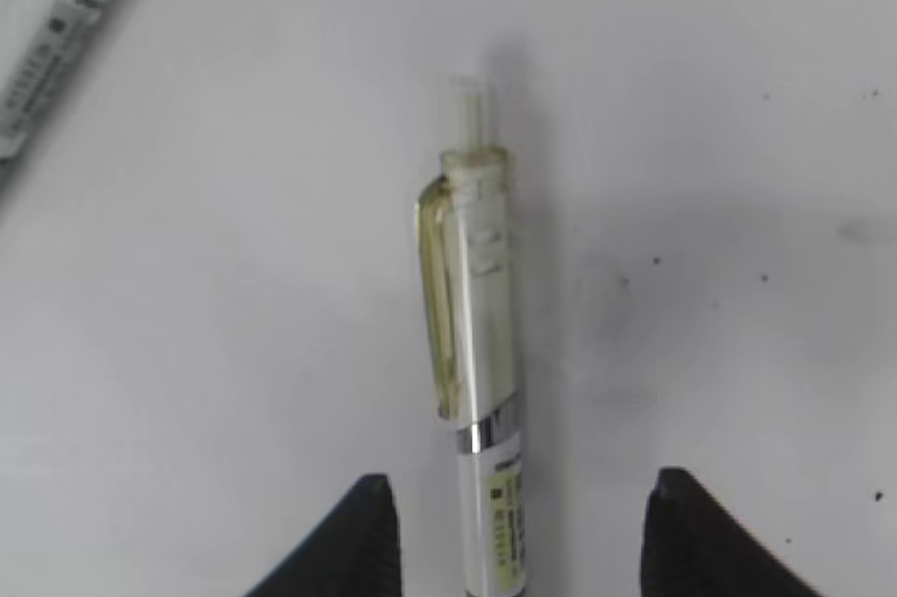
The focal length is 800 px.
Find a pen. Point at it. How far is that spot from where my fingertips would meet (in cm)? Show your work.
Where the fingertips would meet: at (517, 496), depth ~ 12.1 cm
Pen: at (461, 210), depth ~ 12.7 cm
Forward = object depth - fingertip depth = 12.7 - 12.1 = 0.6 cm
Right of the fingertips ~ -0.9 cm
Down from the fingertips ~ -4.4 cm
Total distance = sqrt(forward**2 + right**2 + down**2) = sqrt(0.6**2 + (-0.9)**2 + (-4.4)**2) = 4.5 cm
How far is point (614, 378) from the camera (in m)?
0.15
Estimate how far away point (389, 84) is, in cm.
12.8
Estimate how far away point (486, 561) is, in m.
0.15
